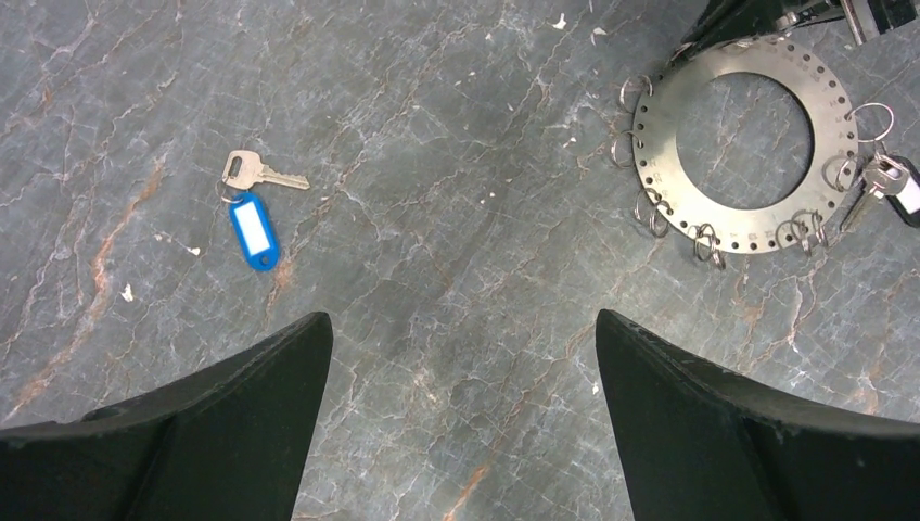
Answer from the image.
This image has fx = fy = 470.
Operator: Give your best guess for how wide the blue plastic tag is. Reply in plain English.
Robot: I'd say 2.1cm.
Operator: How long does the blue plastic tag measure from end to end? Reply in plain English.
Robot: It's 4.7cm long.
Operator: Please report the distance between the lens and the key near <247, 173>. Reply in plain English.
Robot: Looks like 28.5cm.
